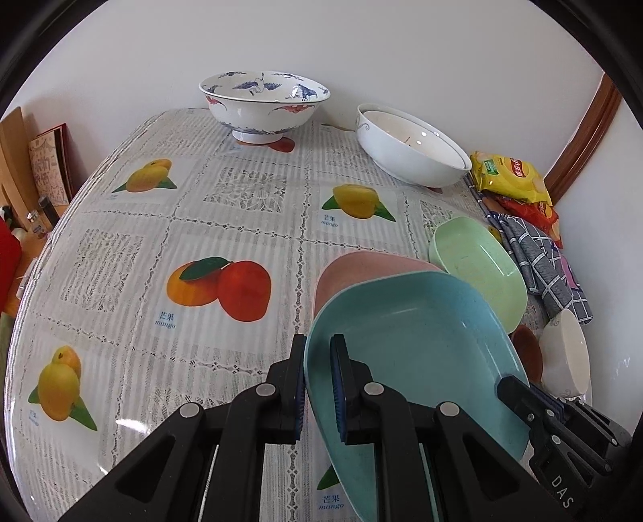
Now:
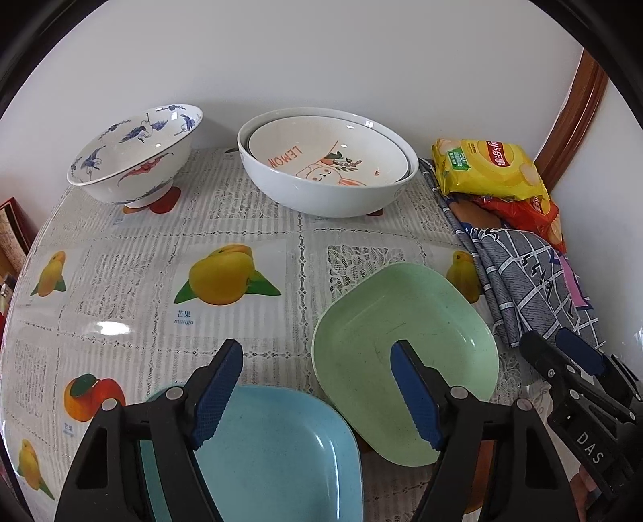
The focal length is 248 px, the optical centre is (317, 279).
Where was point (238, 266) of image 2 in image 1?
[369, 196]
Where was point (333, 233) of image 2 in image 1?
[419, 194]
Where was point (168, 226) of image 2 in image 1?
[294, 161]
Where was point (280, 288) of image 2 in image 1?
[394, 217]
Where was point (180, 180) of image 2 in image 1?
[289, 134]
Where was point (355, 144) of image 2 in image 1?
[426, 144]
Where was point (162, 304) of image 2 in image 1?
[311, 207]
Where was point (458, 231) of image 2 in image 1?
[489, 216]
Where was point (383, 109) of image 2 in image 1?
[440, 121]
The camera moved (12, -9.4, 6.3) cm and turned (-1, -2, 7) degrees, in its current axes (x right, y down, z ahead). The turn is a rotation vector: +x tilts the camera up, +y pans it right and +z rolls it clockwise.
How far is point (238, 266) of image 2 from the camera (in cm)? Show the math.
In image 1: (369, 196)
Lens distortion: small
With the camera's turn undone = (369, 196) rotated by (1, 2, -7) degrees = (367, 184)
Shift in x = 367 - 238 = 129 px
Pixels from centre = 367 - 317 = 50 px
Depth = (focal length * move right - pixels from centre * move ahead) / shift = (248 * 12 - 50 * 6.3) / 129 = (2976 - 315) / 129 = 2661 / 129 = 20.6 cm
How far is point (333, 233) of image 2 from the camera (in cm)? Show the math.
In image 1: (419, 194)
Lens distortion: too large to triangulate
Estimated depth ≈ 23.6 cm
